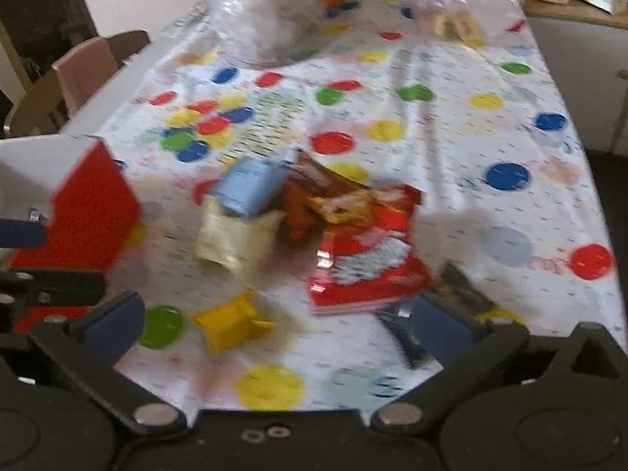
(1) Does nudging the yellow packet located at (233,318) on its right side, as the camera sees it, move it farther or closer, relative to the big red packet located at (364,259)?
Solution: farther
(2) If a sideways scanning beam hits the yellow packet located at (233,318) after the big red packet located at (364,259), is it travelling toward the right or left?
Solution: left
(3) If the left and right halves of the photo were swapped, would the part of the red box located at (94,199) end up in the right half?
Solution: yes
